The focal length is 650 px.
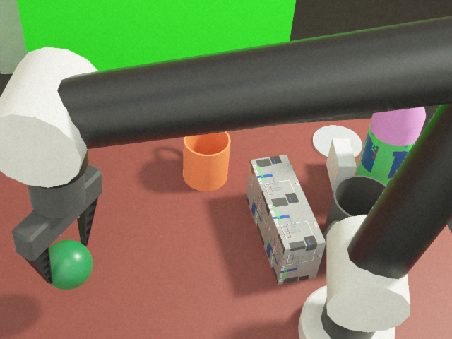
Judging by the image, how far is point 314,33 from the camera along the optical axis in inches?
117.60

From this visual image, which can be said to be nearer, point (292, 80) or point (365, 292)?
point (292, 80)

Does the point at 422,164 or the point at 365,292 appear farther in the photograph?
the point at 365,292

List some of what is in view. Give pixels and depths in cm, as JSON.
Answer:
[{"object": "box", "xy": [284, 219], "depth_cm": 95.3}, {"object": "ball", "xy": [70, 264], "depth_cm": 84.7}]

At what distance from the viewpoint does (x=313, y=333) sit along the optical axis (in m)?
0.89

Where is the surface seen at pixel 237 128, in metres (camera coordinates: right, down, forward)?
(0.011, -0.039, 0.623)

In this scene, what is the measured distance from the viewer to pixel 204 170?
1.06 meters

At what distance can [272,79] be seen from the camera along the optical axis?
58.3cm

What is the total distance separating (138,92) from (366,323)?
41.2cm

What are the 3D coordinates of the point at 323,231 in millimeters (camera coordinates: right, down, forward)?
(155, 99, 1047)

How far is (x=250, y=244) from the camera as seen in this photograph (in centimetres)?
102.9

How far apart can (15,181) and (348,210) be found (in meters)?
0.55

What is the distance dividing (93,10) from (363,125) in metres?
1.16

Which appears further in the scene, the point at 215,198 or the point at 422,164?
the point at 215,198

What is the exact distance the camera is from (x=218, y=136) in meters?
1.10

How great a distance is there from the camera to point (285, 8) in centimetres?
218.4

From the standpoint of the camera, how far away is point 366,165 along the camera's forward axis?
104.3 cm

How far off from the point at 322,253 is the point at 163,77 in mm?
443
